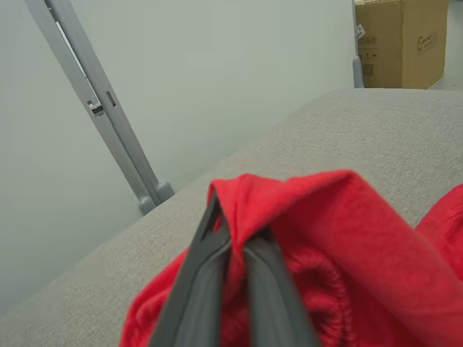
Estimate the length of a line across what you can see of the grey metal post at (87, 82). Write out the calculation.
Real size ≈ 6.5 cm
Edge pixels: (75, 90), (104, 74)
Size in pixels = √((104 − 75)² + (90 − 74)²) = 33 px
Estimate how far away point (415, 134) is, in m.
0.400
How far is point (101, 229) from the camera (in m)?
0.669
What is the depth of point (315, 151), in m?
0.434
